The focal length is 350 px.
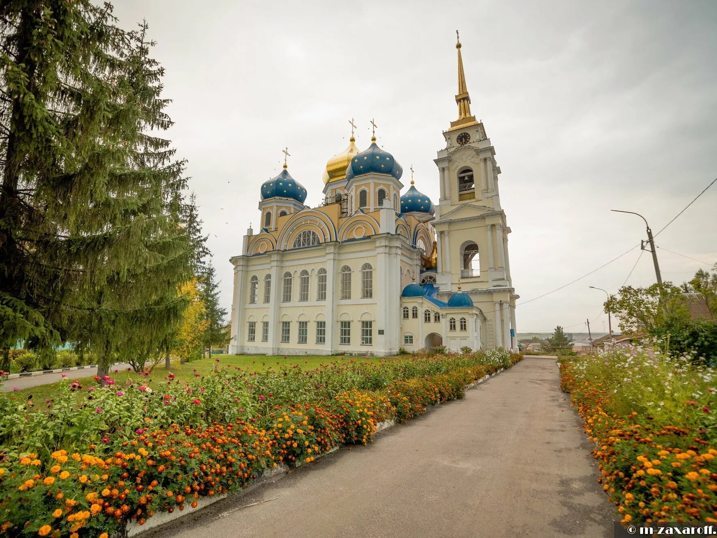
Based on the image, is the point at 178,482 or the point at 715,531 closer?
the point at 715,531

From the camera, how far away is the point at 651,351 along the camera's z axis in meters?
8.49

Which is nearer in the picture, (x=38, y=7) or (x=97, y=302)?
(x=38, y=7)

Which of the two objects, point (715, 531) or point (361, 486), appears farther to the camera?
point (361, 486)

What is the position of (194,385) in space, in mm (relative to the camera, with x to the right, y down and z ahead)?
(-2804, 1982, 6018)

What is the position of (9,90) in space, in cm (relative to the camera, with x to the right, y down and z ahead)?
(-557, -285, 561)

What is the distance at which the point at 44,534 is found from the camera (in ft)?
9.08

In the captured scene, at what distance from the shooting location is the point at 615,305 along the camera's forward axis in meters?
16.4

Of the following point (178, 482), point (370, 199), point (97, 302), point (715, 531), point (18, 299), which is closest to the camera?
point (715, 531)

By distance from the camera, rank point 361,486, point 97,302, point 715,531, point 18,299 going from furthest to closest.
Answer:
point 97,302
point 18,299
point 361,486
point 715,531

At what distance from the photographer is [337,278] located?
94.2 ft

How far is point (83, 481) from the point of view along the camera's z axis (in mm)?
2978

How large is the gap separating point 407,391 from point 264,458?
503 centimetres

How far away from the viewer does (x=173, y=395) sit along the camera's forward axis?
5.53m

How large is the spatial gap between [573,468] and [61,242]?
9.38 m

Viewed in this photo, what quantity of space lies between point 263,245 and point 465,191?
19.2m

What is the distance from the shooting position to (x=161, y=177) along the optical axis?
965cm

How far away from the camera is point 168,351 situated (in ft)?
41.5

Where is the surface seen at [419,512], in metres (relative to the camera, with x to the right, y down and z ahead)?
(0.70, 2.80, 4.07)

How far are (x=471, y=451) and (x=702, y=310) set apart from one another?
30.3 m

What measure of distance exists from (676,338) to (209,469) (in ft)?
46.8

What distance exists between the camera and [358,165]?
3120 centimetres

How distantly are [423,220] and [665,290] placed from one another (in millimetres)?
24065
